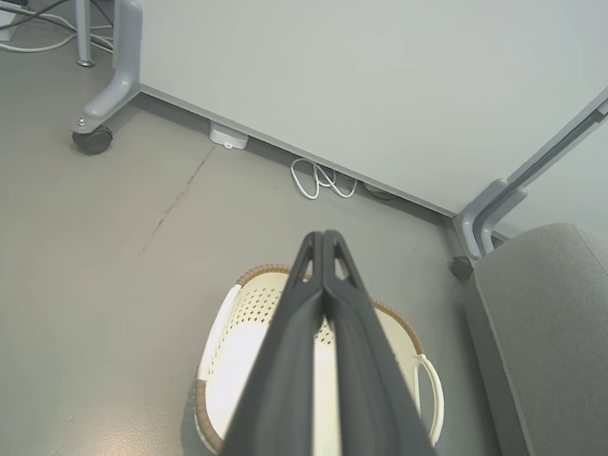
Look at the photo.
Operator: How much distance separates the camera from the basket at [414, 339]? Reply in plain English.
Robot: Roughly 452 mm from the viewpoint.
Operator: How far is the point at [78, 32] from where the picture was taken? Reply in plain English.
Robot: About 764 mm.
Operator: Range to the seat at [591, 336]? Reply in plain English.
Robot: 415 mm or so.
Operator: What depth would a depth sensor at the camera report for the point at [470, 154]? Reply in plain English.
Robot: Its depth is about 756 mm.
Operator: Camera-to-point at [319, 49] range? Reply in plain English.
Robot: 621 mm from the camera.
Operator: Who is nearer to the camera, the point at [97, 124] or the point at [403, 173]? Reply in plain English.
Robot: The point at [97, 124] is nearer the lens.
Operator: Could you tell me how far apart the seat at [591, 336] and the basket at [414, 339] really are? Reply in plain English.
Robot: About 265 mm apart.
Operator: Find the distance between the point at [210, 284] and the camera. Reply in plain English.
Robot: It's roughly 562 mm from the lens.
